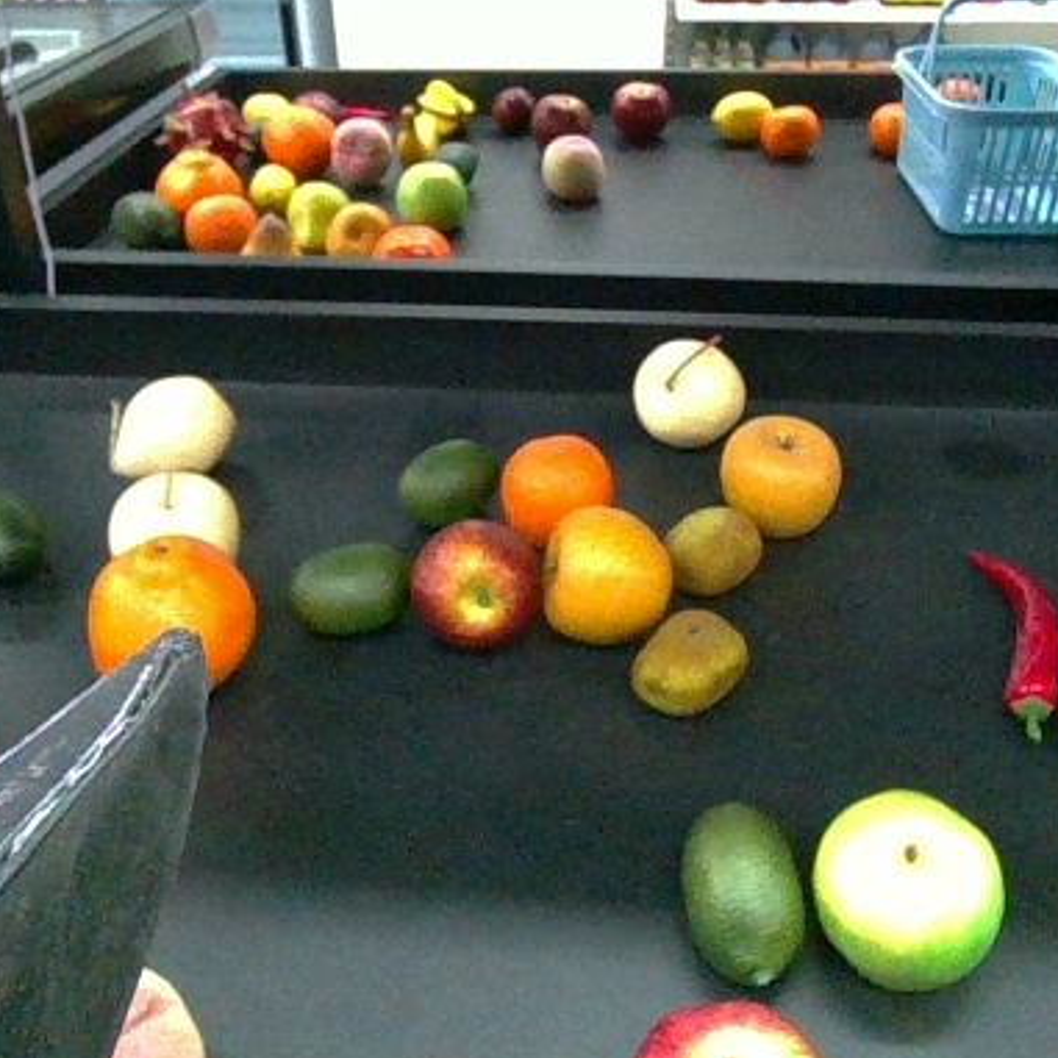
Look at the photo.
1. The dark green avocado near column 745, row 889, length end to end? Answer in a sentence.
The span of the dark green avocado near column 745, row 889 along its longest direction is 8.3 centimeters.
2. Is the dark green avocado near column 745, row 889 more than 9 centimeters in width? Answer yes or no.
no
3. Which is at a greater distance from the camera, the red chilli near column 1028, row 634 or the green-yellow apple near column 912, row 884? Answer in a sentence.
Ranking the red chilli near column 1028, row 634 and the green-yellow apple near column 912, row 884 by depth, the farther comes out as the red chilli.
4. The dark green avocado near column 745, row 889 is how far from the camera? Answer in a sentence.
From where the picture was taken, the dark green avocado near column 745, row 889 is about 50.9 centimeters away.
